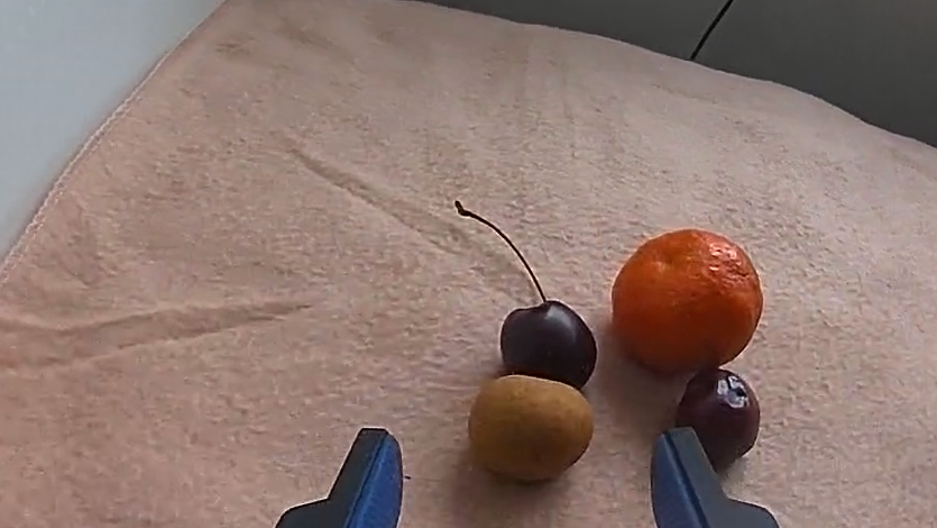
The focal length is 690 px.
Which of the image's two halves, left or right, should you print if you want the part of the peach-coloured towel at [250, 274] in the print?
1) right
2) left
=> 2) left
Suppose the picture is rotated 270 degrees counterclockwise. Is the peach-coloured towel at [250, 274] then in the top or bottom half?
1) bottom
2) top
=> 2) top
